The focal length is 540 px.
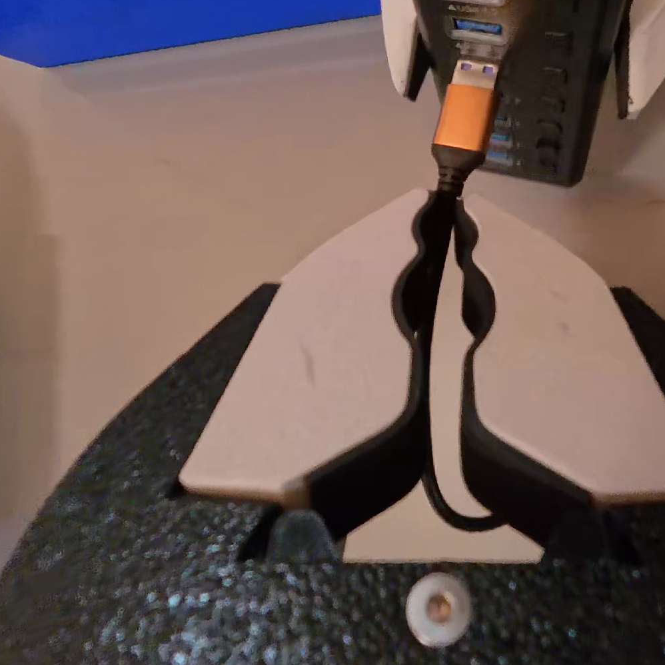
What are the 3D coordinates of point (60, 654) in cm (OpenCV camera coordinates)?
(-2.3, 2.8, 6.1)

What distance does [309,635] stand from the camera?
0.05m

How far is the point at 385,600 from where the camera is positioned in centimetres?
5.5

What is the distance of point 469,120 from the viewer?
0.12 meters

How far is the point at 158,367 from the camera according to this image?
1.124 feet

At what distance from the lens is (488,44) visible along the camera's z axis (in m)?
0.12

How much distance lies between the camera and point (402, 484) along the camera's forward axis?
8.0 cm

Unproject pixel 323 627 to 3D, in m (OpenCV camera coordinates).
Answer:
(0.000, 0.025, 0.054)

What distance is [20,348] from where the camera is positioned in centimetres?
39.5

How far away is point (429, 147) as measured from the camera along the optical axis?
257mm

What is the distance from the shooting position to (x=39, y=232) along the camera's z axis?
1.272 feet
